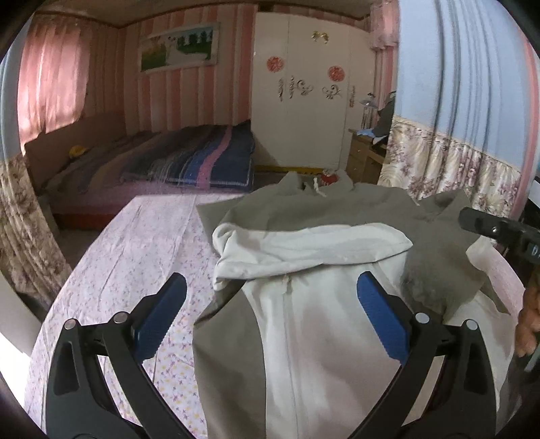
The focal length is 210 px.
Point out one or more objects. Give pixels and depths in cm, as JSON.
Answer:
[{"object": "flowery worktop", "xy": [135, 257], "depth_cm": 29.6}]

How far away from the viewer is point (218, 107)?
8.772 feet

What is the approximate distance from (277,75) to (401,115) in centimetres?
207.6

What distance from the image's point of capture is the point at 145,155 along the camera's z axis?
146.7cm

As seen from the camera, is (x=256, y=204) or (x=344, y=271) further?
(x=256, y=204)

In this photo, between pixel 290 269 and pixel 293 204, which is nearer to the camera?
pixel 290 269

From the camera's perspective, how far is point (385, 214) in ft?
1.211

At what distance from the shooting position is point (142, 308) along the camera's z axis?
0.068m

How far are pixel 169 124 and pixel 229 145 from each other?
5.706ft

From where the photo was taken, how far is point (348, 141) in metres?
2.485

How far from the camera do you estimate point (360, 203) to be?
1.346 ft

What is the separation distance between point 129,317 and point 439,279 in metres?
0.295

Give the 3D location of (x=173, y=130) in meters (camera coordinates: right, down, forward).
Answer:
(-1.371, -1.210, 2.532)

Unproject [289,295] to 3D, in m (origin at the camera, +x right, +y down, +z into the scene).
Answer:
(0.022, 0.094, 0.236)

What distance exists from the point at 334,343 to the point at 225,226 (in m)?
0.210

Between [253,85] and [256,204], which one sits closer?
[256,204]

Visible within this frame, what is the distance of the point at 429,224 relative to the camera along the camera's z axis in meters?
0.306

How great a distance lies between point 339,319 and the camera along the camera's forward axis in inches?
8.14
